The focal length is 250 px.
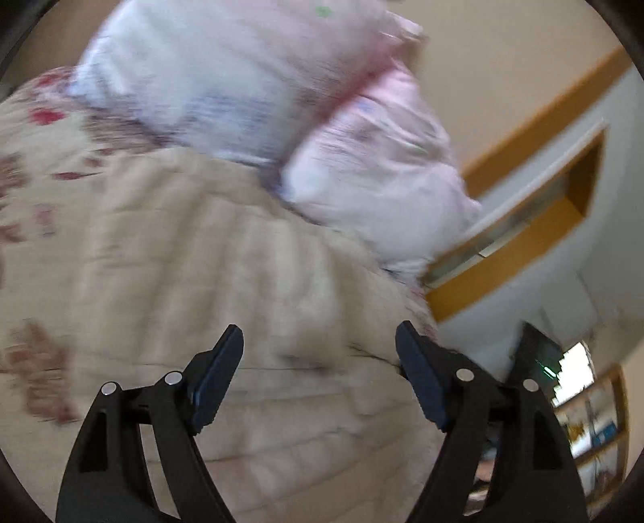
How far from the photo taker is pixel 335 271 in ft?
1.28

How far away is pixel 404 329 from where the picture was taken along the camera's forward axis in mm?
103

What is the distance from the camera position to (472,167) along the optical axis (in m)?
0.58

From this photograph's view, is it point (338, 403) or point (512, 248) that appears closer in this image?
point (338, 403)

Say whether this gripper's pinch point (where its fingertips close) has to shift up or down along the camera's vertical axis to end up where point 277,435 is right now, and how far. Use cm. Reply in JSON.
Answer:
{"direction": "down", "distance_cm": 10.4}

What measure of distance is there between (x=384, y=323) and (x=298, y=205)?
0.831 ft

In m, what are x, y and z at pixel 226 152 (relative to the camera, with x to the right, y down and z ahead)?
(-0.127, -0.150, 0.295)

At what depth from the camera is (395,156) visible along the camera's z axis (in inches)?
15.86

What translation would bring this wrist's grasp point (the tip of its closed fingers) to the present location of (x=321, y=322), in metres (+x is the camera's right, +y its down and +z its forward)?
(0.002, 0.037, 0.165)

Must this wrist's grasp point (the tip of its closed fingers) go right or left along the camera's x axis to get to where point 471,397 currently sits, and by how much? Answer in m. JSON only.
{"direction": "right", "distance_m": 0.047}

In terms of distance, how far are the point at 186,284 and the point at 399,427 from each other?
0.32m

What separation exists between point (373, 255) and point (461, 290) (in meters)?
1.51

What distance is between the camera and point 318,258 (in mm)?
371

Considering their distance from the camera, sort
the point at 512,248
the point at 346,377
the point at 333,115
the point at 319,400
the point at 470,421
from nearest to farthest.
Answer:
the point at 470,421, the point at 319,400, the point at 346,377, the point at 333,115, the point at 512,248

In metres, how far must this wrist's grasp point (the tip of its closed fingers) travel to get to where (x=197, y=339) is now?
0.10

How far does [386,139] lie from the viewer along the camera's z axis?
37.6 cm

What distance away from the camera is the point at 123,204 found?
0.16m

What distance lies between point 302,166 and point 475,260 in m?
1.76

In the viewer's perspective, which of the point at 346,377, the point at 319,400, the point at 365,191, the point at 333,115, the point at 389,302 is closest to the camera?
the point at 319,400

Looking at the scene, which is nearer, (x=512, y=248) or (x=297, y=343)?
(x=297, y=343)

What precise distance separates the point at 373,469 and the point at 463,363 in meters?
0.23

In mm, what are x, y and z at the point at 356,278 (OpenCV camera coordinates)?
(66, 27, 440)

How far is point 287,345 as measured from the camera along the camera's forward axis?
9.20 inches

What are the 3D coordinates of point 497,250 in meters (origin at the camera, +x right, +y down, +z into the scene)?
(1.331, -0.094, 1.519)

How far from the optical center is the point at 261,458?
0.14 meters

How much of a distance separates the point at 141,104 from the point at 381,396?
1.627ft
